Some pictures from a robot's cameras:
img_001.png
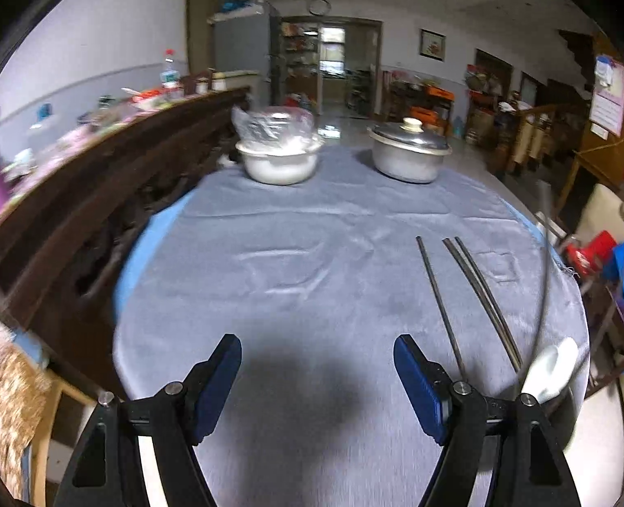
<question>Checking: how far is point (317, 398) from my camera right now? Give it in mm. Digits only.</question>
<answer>198</answer>
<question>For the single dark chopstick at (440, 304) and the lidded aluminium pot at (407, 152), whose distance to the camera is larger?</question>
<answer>lidded aluminium pot</answer>
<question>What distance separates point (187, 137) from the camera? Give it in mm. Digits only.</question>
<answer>477</answer>
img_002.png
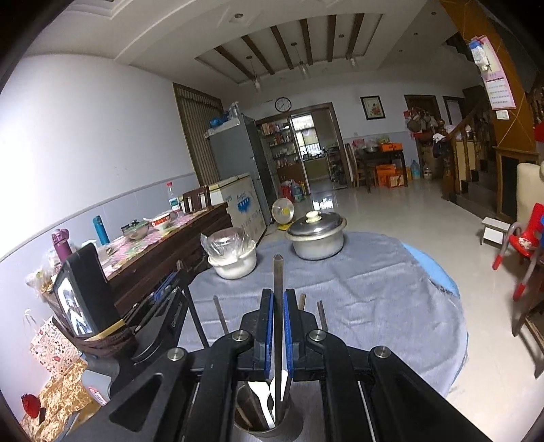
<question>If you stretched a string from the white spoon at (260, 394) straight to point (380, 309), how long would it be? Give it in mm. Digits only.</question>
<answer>313</answer>
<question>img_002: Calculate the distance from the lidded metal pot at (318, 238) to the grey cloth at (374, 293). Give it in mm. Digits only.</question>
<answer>242</answer>
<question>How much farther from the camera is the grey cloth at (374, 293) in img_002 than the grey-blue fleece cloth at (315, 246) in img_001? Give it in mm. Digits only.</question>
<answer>96</answer>
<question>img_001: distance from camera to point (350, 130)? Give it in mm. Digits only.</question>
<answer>3276</answer>
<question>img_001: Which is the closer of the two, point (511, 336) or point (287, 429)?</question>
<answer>point (287, 429)</answer>
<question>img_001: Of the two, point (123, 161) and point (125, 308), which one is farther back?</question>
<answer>point (123, 161)</answer>
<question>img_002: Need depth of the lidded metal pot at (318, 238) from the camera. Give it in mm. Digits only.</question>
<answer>624</answer>
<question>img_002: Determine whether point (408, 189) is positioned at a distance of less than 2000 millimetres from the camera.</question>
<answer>No.</answer>
